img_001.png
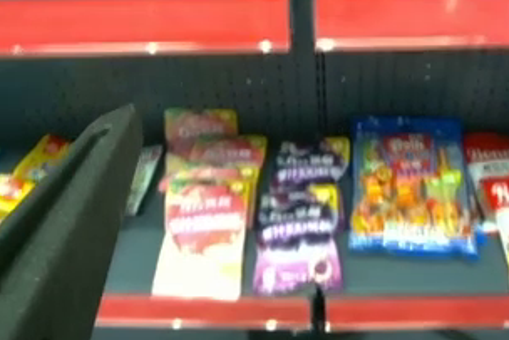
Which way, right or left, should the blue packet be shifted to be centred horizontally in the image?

left

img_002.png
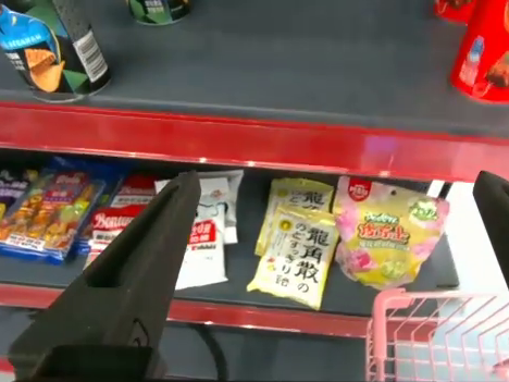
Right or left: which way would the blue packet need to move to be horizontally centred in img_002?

right

